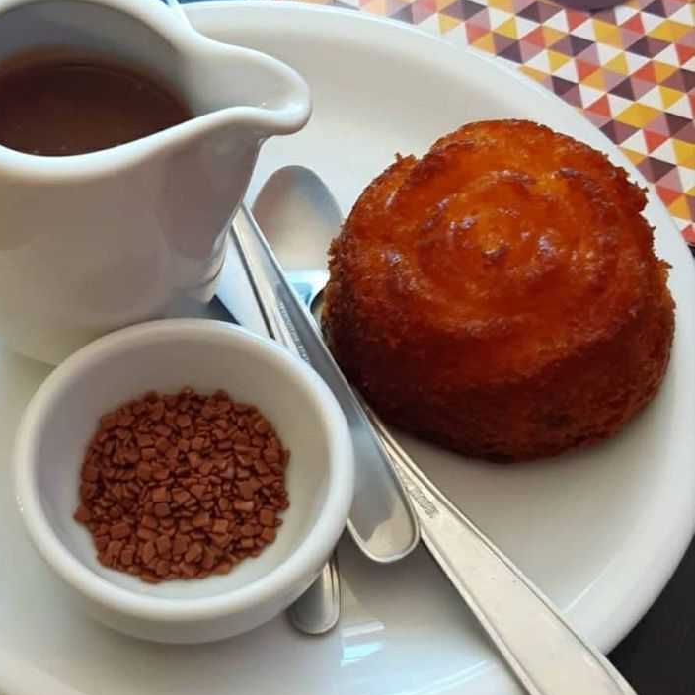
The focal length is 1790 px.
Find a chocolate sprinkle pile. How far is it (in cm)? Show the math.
Location: (183, 486)
Edge pixels: (75, 516), (287, 454)
Size in the image = sqrt((287 - 75)^2 + (516 - 454)^2) = 221 px
Physical size: about 5.0 cm
Depth = focal length * physical size / size in the image = 1790 * 5.0 / 221 = 40.5 cm
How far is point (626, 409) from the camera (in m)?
0.43
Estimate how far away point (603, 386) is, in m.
0.42
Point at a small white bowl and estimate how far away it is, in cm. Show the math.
Location: (170, 372)
Edge pixels: (21, 423), (346, 518)
Size in the image = sqrt((346 - 21)^2 + (518 - 423)^2) = 339 px
Physical size: about 7.6 cm
Depth = focal length * physical size / size in the image = 1790 * 7.6 / 339 = 40.1 cm
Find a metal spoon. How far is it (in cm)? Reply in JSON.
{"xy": [513, 595], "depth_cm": 40.3}
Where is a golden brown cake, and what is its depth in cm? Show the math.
Location: (501, 295)
Edge pixels: (342, 232), (666, 358)
Size in the image = sqrt((666 - 342)^2 + (358 - 232)^2) = 348 px
Physical size: about 8.2 cm
Depth = focal length * physical size / size in the image = 1790 * 8.2 / 348 = 42.2 cm
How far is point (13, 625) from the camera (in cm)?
39.7
